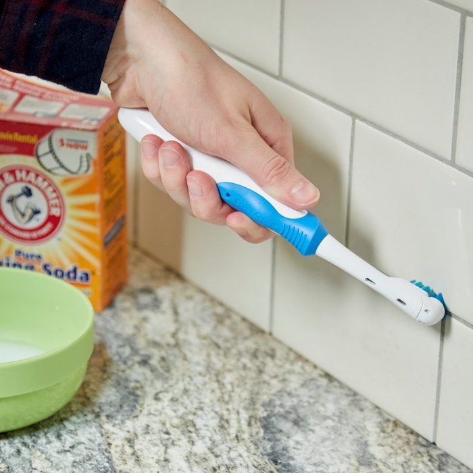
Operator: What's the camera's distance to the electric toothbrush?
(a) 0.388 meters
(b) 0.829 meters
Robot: (b)
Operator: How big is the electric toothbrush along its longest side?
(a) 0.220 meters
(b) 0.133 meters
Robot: (a)
